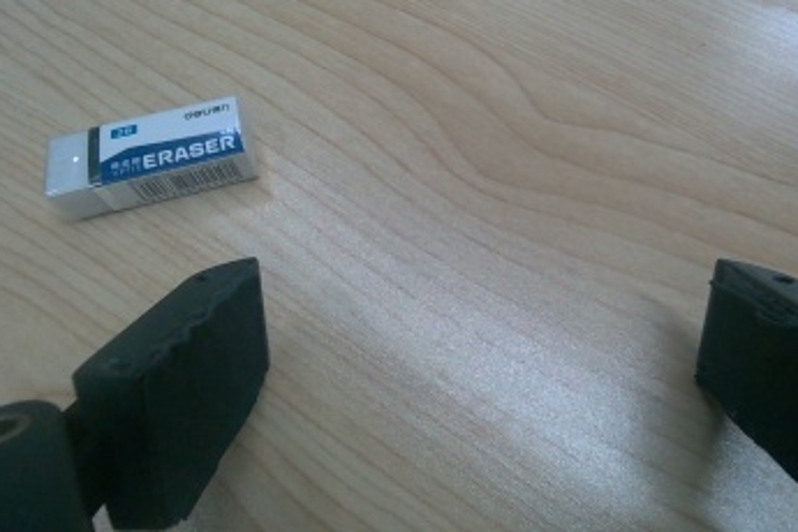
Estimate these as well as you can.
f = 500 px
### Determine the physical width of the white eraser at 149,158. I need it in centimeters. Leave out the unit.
2

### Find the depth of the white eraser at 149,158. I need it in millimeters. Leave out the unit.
111

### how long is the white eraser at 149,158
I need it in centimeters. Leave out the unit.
4

